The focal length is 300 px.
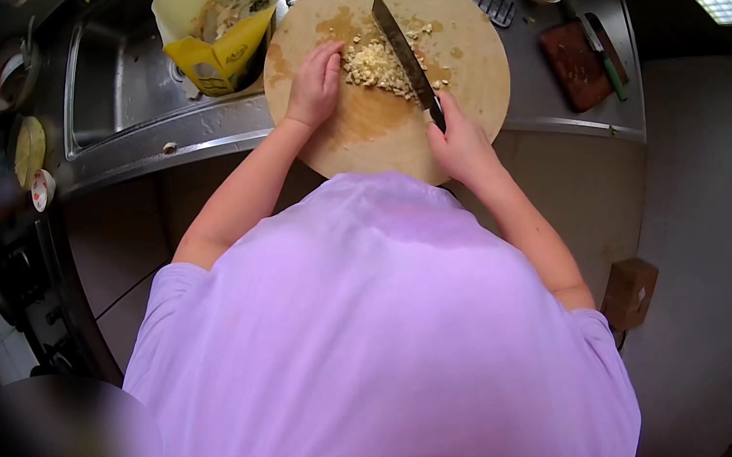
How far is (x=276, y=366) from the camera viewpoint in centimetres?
14.9

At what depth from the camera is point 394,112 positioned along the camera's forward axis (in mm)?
431

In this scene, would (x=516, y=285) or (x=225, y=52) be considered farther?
(x=225, y=52)

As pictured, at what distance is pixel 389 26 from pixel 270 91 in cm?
20.7

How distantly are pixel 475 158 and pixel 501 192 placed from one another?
5.1 cm

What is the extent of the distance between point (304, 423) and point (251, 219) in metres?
0.22

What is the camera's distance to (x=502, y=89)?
0.43 meters

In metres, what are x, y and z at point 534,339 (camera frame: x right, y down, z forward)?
(0.117, 0.078, 0.175)

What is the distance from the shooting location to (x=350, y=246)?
23.7cm

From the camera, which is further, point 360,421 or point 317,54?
point 317,54

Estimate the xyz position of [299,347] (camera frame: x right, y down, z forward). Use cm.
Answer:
(-3.9, 6.8, 16.0)

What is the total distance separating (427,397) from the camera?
146mm

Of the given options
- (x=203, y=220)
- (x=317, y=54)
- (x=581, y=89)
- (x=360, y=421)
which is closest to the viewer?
(x=360, y=421)

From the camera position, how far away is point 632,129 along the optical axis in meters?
0.49

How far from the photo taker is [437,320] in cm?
18.7

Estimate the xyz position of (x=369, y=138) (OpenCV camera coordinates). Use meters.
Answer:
(0.003, -0.135, 0.439)

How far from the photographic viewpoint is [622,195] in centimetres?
141.4

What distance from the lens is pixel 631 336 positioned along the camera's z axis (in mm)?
1389

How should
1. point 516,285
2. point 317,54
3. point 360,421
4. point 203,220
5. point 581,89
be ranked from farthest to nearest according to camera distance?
point 581,89, point 317,54, point 203,220, point 516,285, point 360,421

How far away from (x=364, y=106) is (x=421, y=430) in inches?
16.40

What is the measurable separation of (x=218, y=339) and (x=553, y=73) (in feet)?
2.23

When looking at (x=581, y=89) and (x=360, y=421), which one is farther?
(x=581, y=89)

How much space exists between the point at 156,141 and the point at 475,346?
62.5cm
